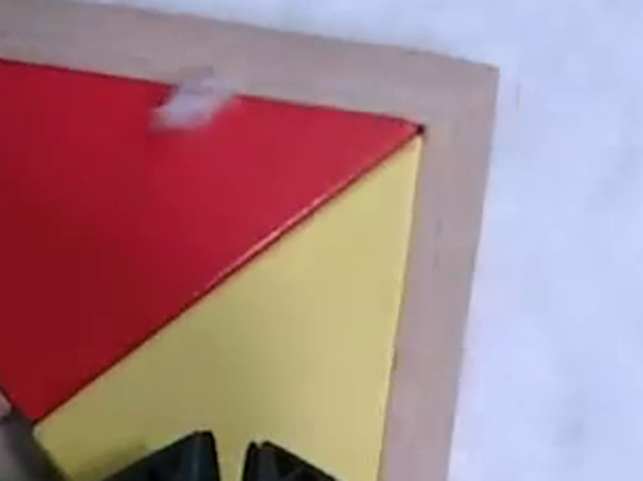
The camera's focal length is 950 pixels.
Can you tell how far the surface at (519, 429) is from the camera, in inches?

Its depth is about 5.4 in.

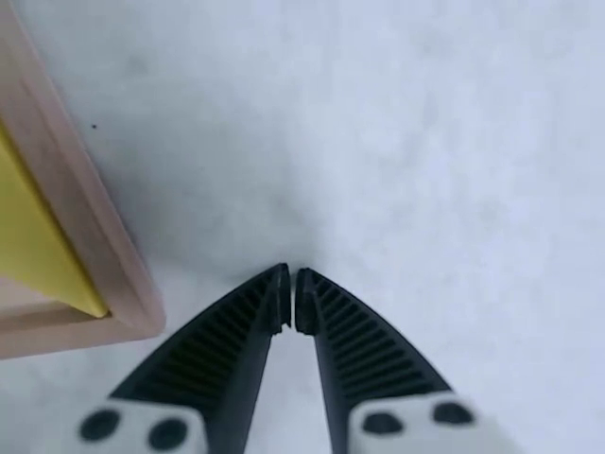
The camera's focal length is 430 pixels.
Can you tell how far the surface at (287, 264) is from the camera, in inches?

Its depth is about 4.7 in.

